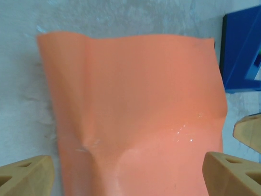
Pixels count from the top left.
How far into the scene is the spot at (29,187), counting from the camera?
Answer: Around 7.3cm.
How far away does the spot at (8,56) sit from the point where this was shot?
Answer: 12.3cm.
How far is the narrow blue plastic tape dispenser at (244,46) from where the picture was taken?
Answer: The camera is 33.3cm from the narrow blue plastic tape dispenser at (244,46).
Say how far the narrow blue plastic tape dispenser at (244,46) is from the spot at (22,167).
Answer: Around 37.7cm, point to point.
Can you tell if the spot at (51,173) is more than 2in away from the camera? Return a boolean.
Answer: True
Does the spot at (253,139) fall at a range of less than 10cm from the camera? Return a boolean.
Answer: False
